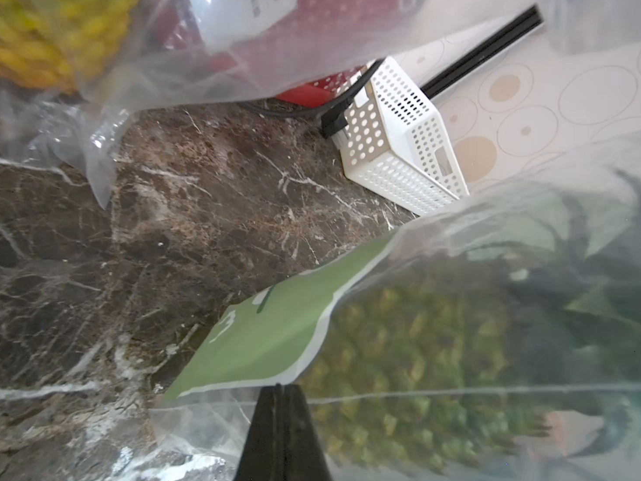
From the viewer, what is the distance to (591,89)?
0.658m

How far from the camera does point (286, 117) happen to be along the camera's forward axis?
384 millimetres

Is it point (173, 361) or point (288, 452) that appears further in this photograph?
point (173, 361)

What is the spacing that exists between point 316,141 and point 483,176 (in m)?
0.518

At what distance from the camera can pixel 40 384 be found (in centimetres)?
13.2

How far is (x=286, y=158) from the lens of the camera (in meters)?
0.357

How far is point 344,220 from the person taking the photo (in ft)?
1.347

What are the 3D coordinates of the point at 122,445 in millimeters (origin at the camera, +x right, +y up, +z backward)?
(-111, -108, -152)

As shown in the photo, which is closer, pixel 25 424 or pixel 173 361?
pixel 25 424

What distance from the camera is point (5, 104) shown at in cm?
15.3

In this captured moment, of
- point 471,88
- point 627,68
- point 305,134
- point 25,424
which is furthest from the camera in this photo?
point 471,88

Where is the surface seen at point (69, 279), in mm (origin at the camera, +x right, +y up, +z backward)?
(-148, -21, -154)

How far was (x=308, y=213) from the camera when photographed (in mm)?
354

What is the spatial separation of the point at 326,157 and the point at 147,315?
1.058 feet

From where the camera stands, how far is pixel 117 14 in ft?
0.493

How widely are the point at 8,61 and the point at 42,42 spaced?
0.023m

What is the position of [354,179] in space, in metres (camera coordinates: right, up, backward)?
(0.048, 0.088, -0.455)

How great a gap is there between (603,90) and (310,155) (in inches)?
24.89

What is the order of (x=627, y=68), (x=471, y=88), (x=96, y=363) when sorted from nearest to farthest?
1. (x=96, y=363)
2. (x=627, y=68)
3. (x=471, y=88)

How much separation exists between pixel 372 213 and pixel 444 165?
11.73 inches

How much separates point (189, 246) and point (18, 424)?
0.132 meters

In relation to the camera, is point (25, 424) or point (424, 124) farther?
point (424, 124)

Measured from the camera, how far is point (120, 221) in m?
0.186
